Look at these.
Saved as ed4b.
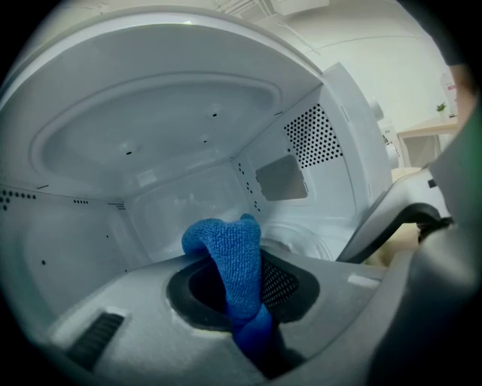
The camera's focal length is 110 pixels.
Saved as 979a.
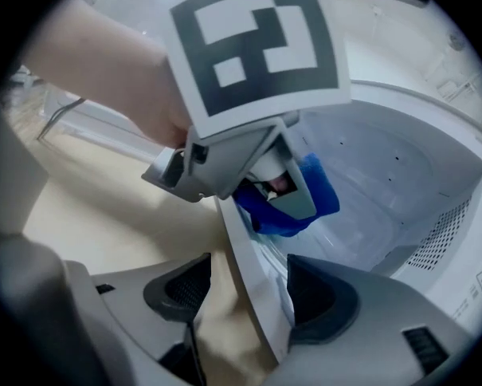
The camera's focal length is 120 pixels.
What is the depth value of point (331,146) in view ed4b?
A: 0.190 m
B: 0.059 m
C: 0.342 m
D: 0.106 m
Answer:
D
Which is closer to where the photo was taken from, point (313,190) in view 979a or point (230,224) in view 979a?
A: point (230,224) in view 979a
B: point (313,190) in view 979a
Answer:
B
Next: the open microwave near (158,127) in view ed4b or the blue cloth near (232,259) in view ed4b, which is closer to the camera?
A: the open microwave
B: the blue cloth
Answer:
B
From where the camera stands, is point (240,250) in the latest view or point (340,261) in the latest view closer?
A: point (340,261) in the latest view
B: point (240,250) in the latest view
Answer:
B
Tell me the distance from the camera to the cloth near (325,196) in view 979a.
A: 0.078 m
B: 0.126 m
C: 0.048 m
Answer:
B
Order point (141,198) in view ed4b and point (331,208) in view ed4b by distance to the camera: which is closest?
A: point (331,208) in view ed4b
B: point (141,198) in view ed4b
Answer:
A
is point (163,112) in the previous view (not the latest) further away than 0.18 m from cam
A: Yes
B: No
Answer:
B
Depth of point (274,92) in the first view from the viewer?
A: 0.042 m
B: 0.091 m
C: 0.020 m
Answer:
B
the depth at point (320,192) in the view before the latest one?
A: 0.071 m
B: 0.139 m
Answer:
B
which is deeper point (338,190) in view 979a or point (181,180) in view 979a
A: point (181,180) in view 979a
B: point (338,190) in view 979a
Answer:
B
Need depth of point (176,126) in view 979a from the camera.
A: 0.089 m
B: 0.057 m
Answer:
A
